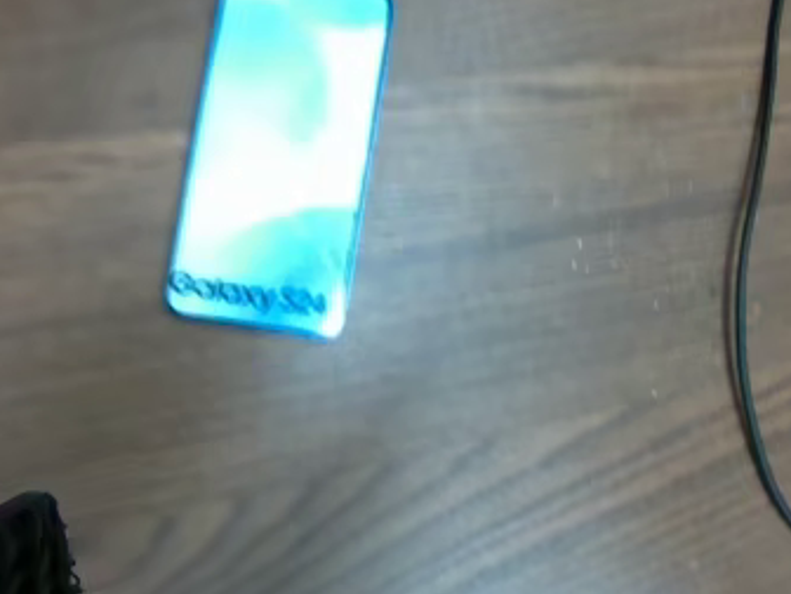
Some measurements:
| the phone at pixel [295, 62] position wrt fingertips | 0.064 metres to the left / 0.005 metres up / 0.266 metres forward. |
